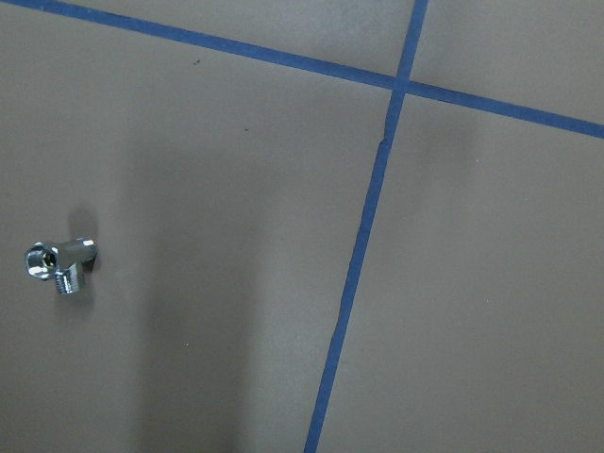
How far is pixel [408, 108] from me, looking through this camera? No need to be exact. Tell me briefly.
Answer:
Maybe 34 centimeters.
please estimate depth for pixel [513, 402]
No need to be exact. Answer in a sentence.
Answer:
That's 35 centimeters.
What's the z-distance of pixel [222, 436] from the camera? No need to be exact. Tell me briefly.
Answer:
Roughly 36 centimeters from the viewpoint.
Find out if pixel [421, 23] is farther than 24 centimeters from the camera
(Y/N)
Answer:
Y.
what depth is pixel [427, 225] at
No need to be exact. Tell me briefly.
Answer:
35 centimeters.
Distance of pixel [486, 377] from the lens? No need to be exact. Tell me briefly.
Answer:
Roughly 35 centimeters from the viewpoint.
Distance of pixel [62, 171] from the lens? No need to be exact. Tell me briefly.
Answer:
Roughly 35 centimeters.
